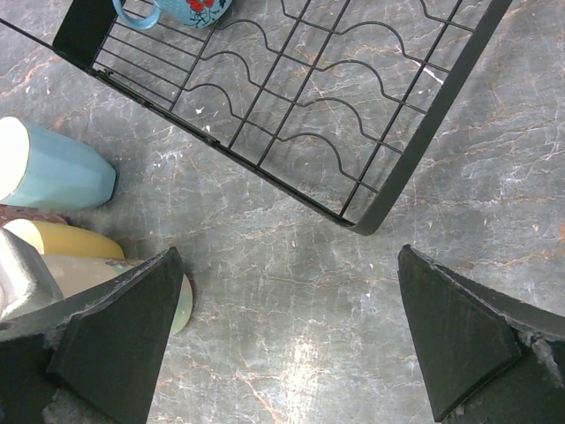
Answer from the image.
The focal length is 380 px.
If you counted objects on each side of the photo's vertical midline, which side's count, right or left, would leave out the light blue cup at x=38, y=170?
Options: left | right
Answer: right
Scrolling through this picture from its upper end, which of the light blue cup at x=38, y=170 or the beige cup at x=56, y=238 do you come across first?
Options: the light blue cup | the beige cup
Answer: the light blue cup
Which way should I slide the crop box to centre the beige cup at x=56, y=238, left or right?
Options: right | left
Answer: left
